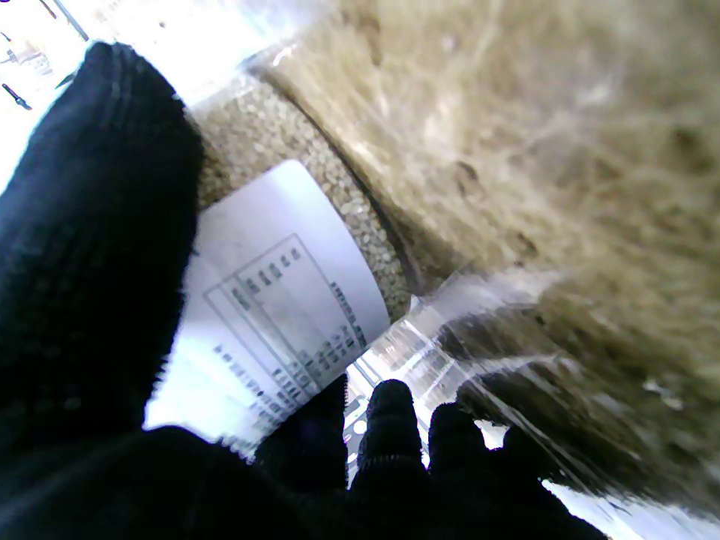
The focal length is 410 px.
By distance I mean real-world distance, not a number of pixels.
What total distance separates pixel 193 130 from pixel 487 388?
96 millimetres

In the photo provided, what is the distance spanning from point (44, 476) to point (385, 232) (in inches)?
2.46

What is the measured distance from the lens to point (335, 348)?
3.34 inches

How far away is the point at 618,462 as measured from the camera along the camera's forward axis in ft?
0.25

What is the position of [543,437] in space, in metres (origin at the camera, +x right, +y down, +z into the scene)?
(0.047, 0.043, 0.103)

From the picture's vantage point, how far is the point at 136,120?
63 millimetres

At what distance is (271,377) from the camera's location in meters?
0.08

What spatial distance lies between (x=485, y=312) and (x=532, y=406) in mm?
32

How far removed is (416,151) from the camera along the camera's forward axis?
0.06m

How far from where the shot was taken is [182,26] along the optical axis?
116 mm

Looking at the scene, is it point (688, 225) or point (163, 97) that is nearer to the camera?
point (688, 225)

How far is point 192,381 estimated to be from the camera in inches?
2.91

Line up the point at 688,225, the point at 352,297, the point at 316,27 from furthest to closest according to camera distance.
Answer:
the point at 352,297
the point at 316,27
the point at 688,225

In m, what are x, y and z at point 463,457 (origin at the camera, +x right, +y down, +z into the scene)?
(0.026, 0.046, 0.100)

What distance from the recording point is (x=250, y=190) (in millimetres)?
74

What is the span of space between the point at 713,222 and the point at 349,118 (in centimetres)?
5.3

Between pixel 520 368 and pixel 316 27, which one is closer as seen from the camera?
pixel 316 27

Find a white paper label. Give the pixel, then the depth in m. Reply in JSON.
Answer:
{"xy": [279, 300], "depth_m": 0.076}

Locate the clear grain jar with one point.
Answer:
[308,172]
